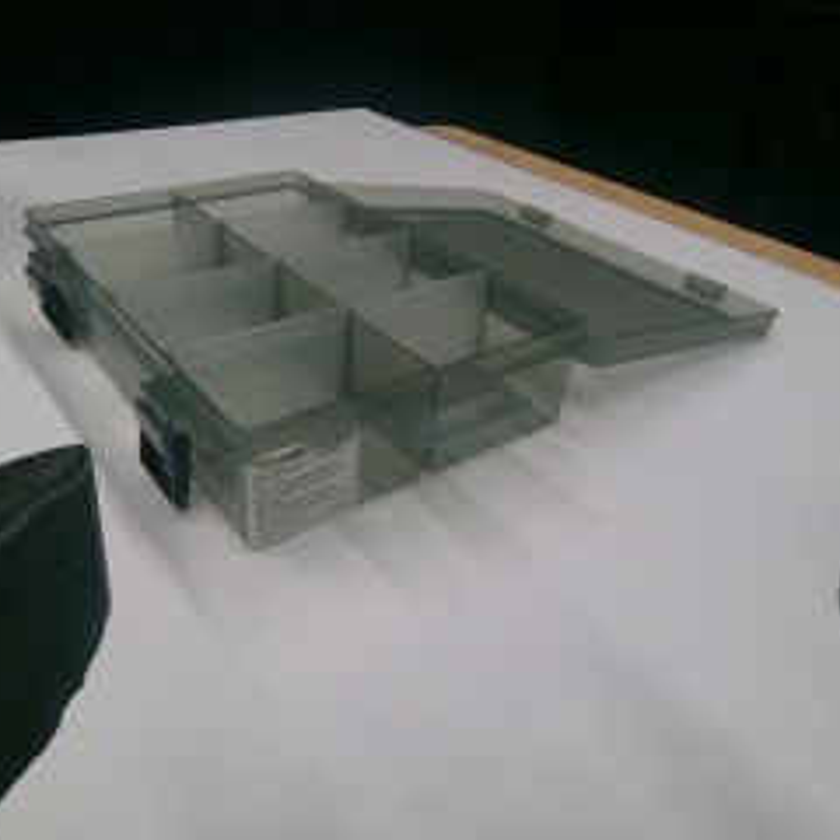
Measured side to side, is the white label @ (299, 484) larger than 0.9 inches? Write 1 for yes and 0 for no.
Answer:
1
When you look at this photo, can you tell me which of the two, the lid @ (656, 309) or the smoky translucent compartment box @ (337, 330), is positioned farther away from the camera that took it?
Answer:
The lid lies farther out.
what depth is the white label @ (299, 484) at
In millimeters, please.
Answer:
It's 208 millimeters away.
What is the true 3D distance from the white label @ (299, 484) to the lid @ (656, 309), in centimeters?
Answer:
22 centimeters
